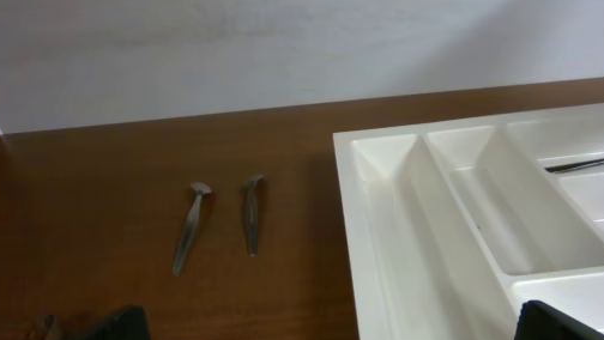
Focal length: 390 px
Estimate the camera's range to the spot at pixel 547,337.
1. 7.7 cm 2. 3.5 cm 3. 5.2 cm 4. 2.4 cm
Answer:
1
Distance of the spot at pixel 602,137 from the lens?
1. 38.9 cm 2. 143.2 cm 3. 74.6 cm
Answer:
1
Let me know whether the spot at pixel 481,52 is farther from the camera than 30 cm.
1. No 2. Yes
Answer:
2
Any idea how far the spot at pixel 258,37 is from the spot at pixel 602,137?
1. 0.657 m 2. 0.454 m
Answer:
2
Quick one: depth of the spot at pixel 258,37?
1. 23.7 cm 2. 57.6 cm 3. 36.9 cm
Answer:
2
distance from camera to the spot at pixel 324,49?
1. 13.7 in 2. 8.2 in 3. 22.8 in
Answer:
3
